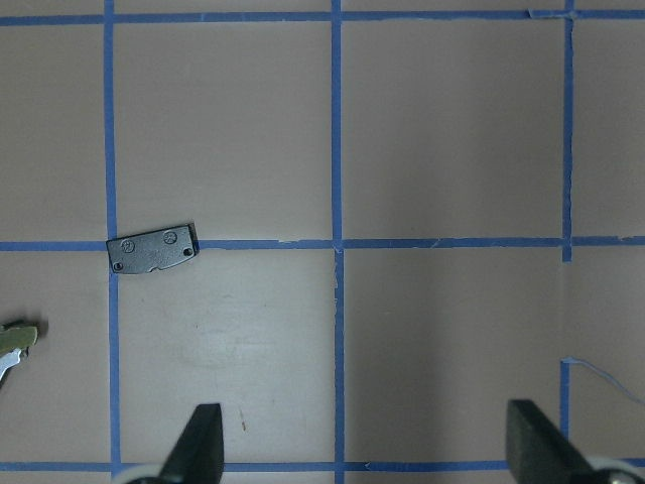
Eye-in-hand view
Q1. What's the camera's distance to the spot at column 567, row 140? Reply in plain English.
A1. Maybe 49.2 cm.

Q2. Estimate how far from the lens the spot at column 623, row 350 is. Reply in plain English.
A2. Somewhere near 49.8 cm.

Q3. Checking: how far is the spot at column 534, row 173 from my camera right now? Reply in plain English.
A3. 49.3 cm, roughly.

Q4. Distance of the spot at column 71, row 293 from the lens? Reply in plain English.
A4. About 49.8 cm from the camera.

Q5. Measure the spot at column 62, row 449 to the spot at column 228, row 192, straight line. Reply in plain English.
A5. My estimate is 33.1 cm.

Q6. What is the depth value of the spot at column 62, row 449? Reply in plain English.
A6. Estimated at 50.3 cm.

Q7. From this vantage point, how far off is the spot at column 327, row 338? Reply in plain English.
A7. The camera is 49.9 cm from the spot at column 327, row 338.

